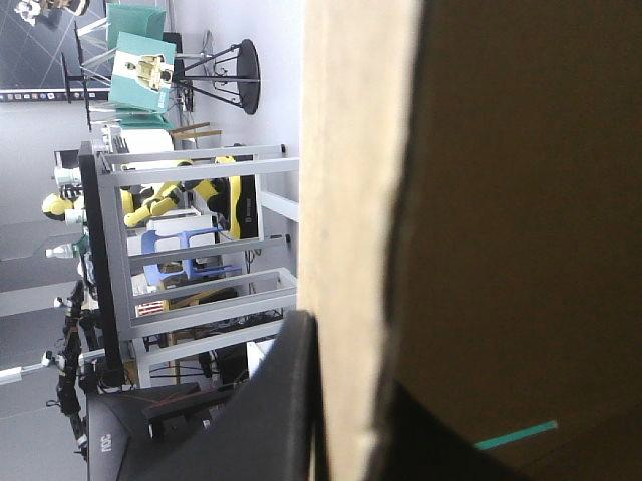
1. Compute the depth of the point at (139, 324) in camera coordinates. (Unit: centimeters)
206.1 centimeters
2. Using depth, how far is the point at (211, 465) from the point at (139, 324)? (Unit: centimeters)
216.6 centimeters
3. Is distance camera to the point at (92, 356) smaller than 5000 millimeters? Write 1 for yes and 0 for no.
1
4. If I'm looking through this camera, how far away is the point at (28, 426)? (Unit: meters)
4.096 meters
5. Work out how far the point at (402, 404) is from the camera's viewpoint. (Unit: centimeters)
7.7 centimeters
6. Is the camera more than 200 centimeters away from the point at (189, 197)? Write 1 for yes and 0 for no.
1
